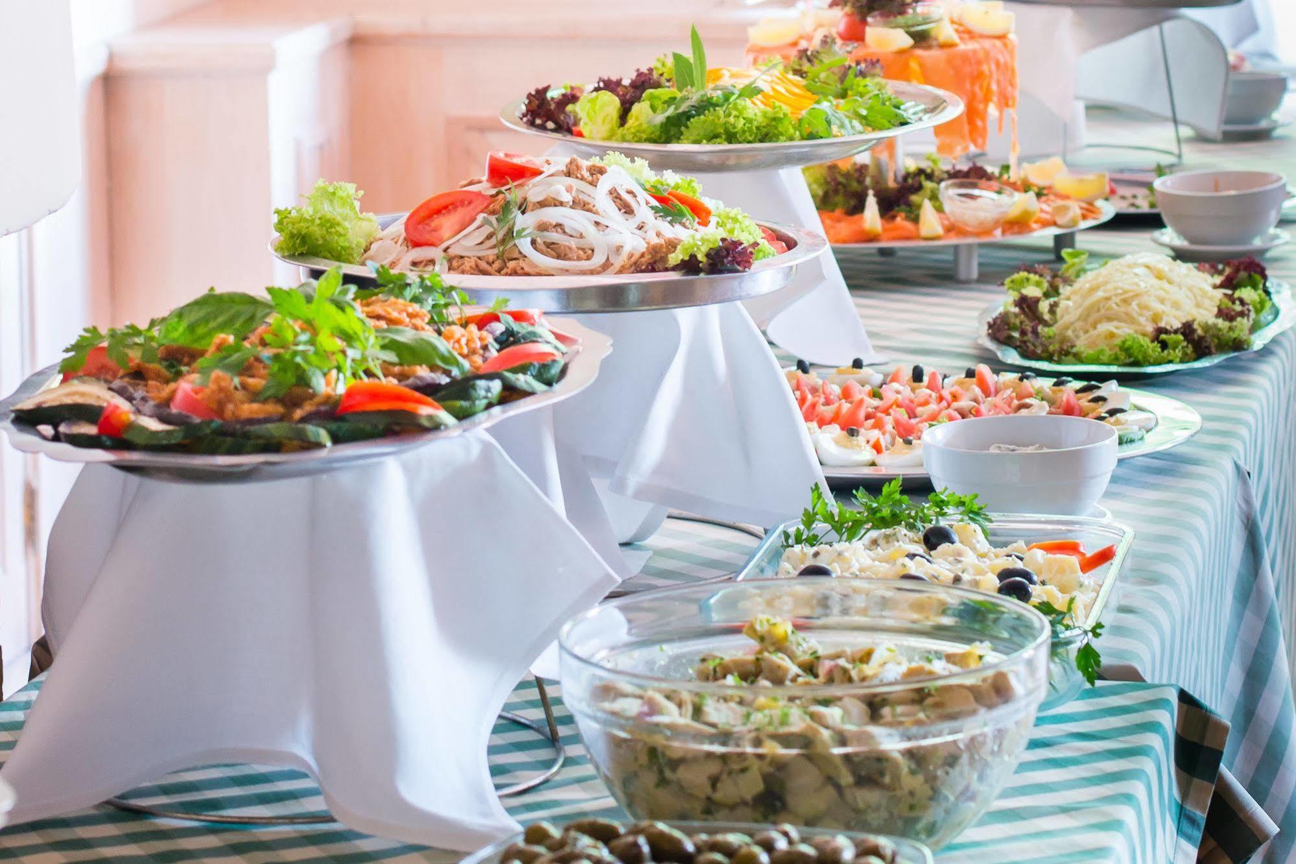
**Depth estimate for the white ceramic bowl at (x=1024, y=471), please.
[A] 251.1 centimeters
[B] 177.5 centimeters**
B

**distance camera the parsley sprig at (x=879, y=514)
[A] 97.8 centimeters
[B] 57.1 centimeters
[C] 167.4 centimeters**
C

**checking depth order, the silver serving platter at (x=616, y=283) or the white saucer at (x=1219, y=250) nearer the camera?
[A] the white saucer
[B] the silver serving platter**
B

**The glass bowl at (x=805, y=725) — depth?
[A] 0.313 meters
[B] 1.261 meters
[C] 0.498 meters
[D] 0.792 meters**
B

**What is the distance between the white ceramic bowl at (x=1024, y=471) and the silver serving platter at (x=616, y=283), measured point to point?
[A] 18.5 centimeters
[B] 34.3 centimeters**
B

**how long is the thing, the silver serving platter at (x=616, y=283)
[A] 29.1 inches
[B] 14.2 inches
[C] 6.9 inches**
B

